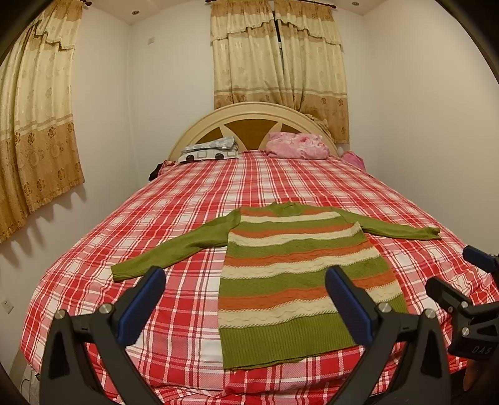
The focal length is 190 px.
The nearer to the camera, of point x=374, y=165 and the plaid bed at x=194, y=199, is the plaid bed at x=194, y=199.
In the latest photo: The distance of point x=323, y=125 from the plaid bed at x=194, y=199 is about 1.752 m.
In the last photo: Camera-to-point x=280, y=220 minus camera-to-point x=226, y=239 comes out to 0.090 m.
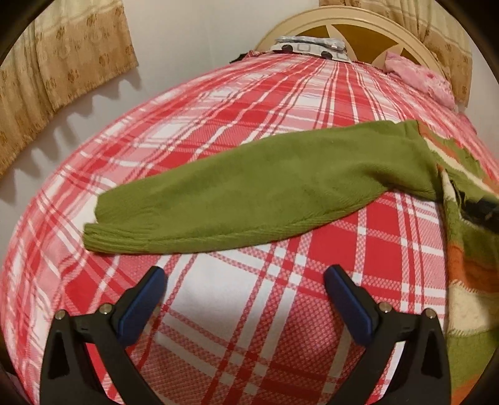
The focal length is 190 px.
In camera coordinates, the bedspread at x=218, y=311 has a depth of 0.095 m.
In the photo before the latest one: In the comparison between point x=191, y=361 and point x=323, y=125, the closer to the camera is point x=191, y=361.
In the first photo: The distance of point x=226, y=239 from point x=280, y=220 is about 0.199 m.
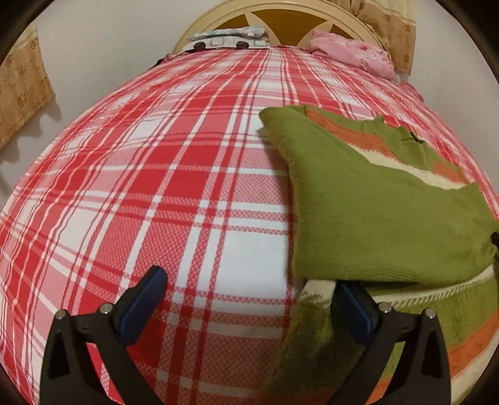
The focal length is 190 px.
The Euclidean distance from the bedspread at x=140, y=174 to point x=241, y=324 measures 0.157 m.
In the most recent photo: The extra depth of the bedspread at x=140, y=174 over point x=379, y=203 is 0.059 m.
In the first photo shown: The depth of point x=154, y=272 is 0.100 m.
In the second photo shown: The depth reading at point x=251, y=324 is 0.089 m.
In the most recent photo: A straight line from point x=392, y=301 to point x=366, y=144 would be 0.173 m long.
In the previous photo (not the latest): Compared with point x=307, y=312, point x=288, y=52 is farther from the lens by 0.832 m.
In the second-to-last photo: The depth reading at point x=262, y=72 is 0.455 m.
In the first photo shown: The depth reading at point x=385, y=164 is 1.733 m.
